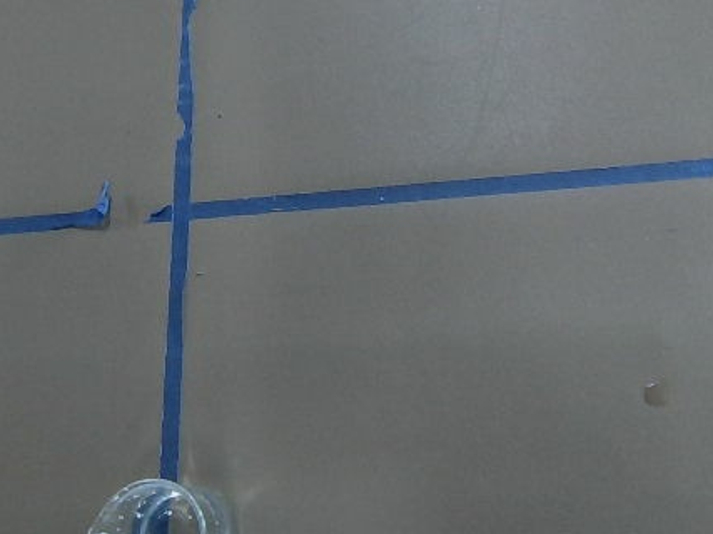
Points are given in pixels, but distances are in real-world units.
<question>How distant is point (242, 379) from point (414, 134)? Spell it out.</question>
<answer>Sixteen centimetres.</answer>
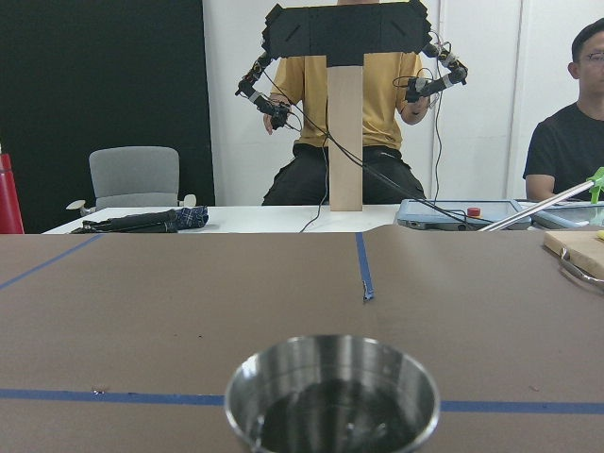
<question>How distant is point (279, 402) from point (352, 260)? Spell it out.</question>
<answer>Forty-two centimetres.</answer>
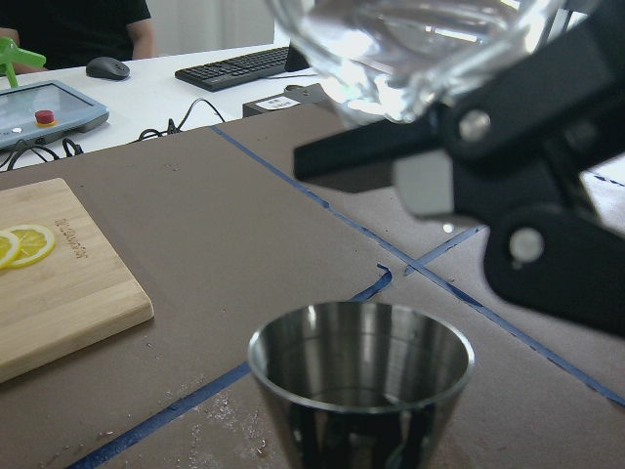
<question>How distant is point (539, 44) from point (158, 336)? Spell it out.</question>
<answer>Thirty-four centimetres.</answer>
